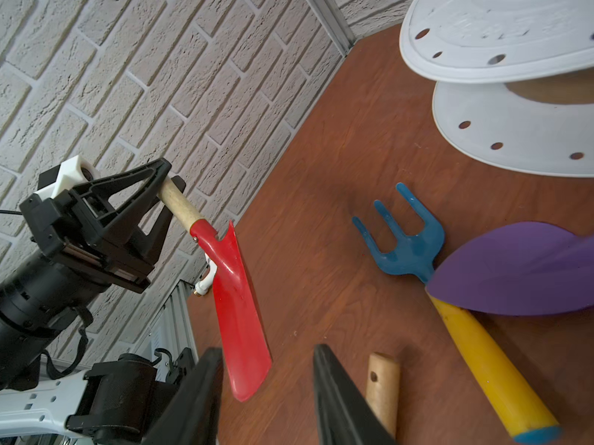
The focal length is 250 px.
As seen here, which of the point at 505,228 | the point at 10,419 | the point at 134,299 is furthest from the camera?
the point at 134,299

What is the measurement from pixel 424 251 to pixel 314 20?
2.053ft

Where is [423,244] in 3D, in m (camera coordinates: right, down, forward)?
(0.120, 0.020, 0.258)

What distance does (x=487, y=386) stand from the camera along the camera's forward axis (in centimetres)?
18.0

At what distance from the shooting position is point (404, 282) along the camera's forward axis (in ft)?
0.860

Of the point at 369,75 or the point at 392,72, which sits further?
the point at 369,75

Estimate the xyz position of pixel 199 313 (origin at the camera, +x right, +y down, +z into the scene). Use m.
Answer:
(-0.202, 0.173, 0.493)

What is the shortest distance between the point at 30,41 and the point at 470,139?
0.678 meters

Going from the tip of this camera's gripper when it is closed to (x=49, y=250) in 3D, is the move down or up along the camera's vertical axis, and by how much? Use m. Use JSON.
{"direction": "up", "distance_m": 0.030}

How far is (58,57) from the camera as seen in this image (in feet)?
1.302

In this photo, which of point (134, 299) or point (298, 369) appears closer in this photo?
point (298, 369)

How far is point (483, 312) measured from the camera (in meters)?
0.212

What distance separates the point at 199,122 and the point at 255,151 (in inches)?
5.86

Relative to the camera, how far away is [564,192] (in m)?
0.217

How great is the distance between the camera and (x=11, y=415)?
252 mm

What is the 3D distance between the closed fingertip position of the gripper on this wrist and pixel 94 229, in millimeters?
177

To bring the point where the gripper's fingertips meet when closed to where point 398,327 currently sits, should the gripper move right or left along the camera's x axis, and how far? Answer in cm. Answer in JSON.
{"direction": "right", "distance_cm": 10.3}

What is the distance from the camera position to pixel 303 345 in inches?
11.87

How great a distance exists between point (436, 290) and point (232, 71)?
0.567 meters

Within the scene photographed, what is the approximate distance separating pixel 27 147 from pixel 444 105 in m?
0.681

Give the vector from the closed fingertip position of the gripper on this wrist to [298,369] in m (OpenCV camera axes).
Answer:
(0.011, 0.108, 0.195)

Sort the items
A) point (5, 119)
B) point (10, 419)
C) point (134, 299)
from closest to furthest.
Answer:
point (10, 419), point (5, 119), point (134, 299)

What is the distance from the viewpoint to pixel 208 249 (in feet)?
0.601

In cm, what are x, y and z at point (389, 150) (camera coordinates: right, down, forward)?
(12.3, -9.2, 35.6)

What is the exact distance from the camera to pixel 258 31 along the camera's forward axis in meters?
0.563

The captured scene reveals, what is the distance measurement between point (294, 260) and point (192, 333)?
26.9 centimetres

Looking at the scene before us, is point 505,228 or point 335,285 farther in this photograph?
point 335,285
